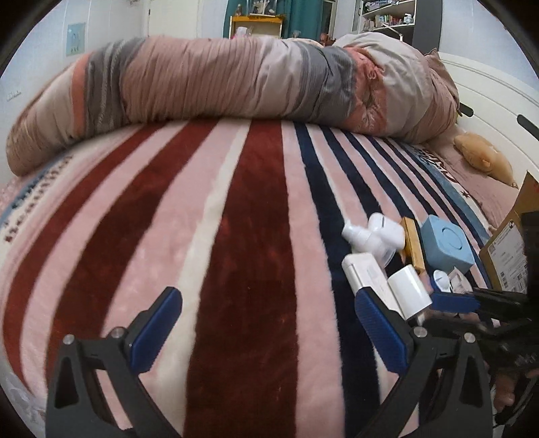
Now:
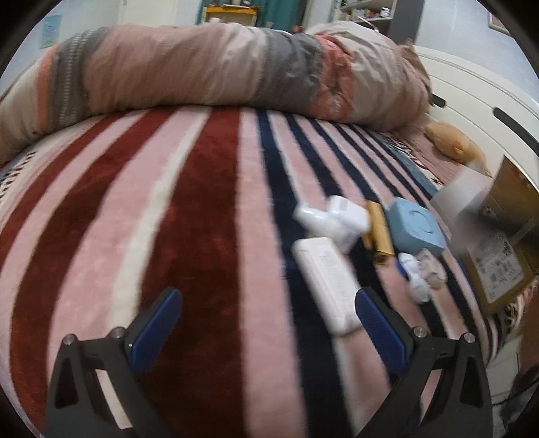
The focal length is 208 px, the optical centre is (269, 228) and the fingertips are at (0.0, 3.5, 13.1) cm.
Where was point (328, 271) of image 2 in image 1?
[372, 285]
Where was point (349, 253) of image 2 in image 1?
[387, 268]
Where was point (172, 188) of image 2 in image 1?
[224, 202]
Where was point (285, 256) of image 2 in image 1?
[333, 270]
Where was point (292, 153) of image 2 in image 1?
[332, 169]
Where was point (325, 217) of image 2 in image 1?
[367, 234]
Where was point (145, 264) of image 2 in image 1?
[205, 274]
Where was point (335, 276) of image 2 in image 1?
[377, 288]
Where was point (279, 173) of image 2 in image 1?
[321, 190]
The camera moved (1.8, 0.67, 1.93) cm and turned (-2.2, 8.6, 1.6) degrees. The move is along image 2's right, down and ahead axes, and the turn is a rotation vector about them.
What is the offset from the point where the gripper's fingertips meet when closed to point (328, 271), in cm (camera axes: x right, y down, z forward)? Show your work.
Match in image 1: (372, 285)
Lens distortion: too large to triangulate
Depth ≈ 15.6 cm
Right of the camera ≈ 4.6 cm
Down from the camera ≈ 3.4 cm
From the fingertips = (right, down, depth) - fingertips = (4.6, 3.4, 15.6) - (0.0, 3.5, 13.1) = (4.6, -0.1, 2.5) cm
Is that point where the fingertips would close? no
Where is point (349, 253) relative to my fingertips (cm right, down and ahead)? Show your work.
Match in image 1: (387, 268)
Lens distortion: too large to triangulate
Depth ≈ 19.4 cm
Right of the camera ≈ 7.9 cm
Down from the camera ≈ 2.5 cm
From the fingertips = (right, down, depth) - fingertips = (7.9, 2.5, 19.4) - (0.0, 3.5, 13.1) = (7.9, -1.0, 6.3) cm
Is that point where the fingertips would close? no
